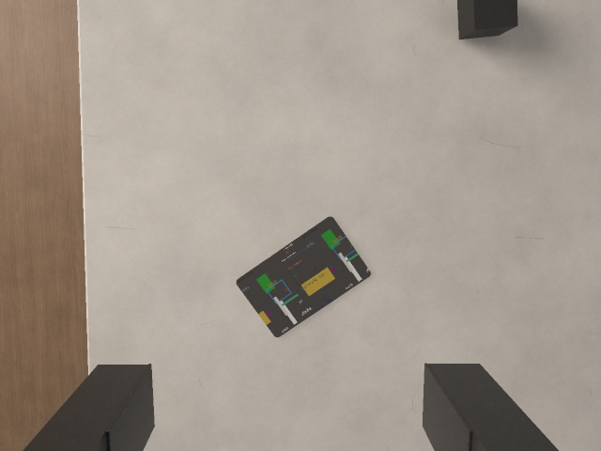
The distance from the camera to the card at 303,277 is 36.7 cm.
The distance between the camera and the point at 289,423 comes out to 38.4 cm.
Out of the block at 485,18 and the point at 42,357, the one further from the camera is the point at 42,357.
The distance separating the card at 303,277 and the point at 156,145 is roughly 14.2 cm.
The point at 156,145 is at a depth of 34.8 cm.
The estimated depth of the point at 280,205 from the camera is 35.9 cm.
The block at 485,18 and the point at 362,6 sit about 8.0 cm from each other.
